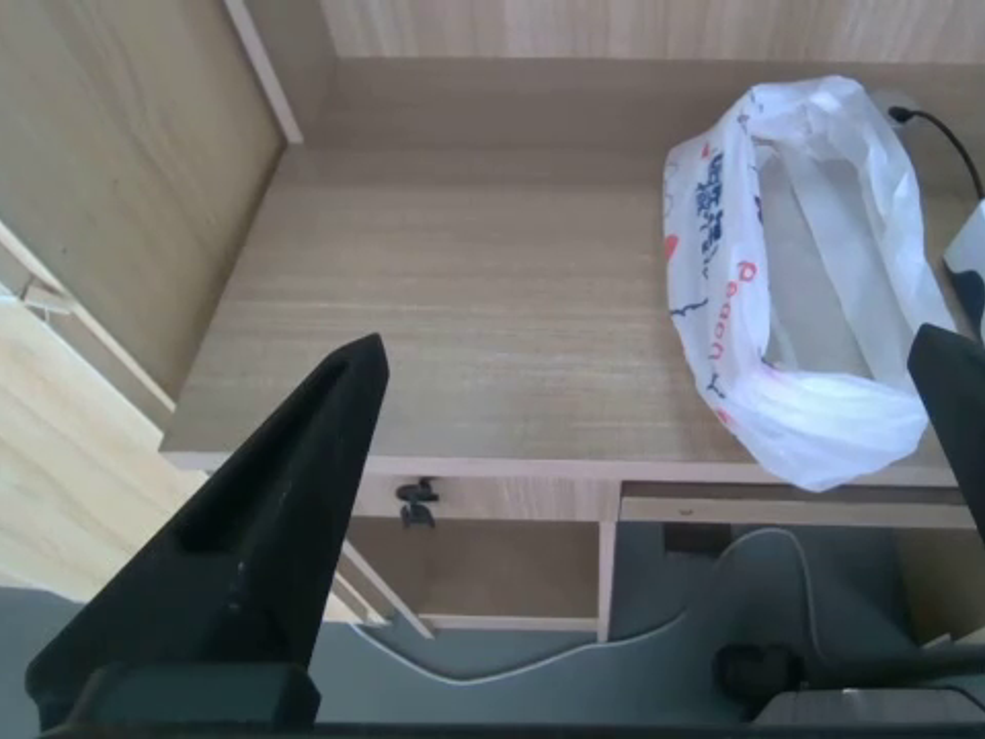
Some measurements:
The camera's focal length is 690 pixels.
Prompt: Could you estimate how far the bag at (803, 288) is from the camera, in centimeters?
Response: roughly 52.3 cm

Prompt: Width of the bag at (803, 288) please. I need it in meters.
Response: roughly 0.183 m

